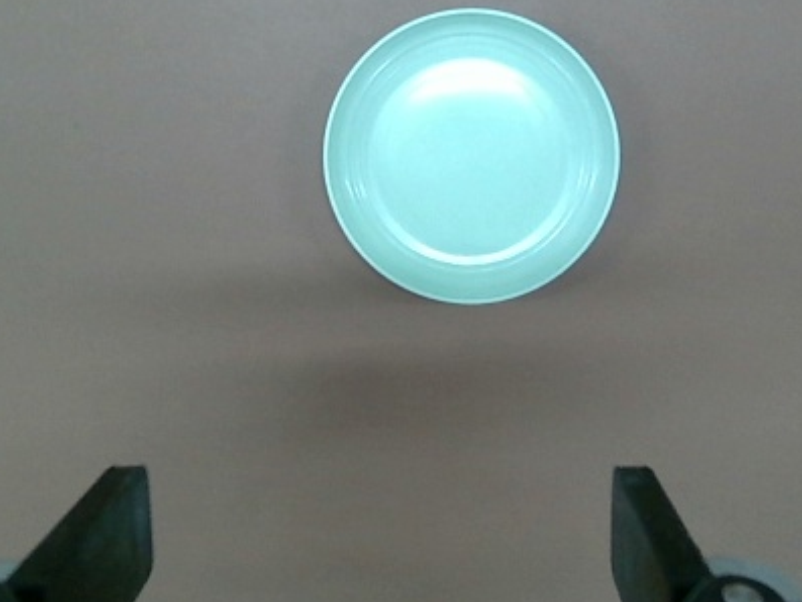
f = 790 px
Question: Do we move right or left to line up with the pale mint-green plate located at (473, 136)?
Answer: Right.

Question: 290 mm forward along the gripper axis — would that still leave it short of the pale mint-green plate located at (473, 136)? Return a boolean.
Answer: True

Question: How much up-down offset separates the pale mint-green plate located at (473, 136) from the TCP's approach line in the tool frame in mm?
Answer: Up by 64 mm.

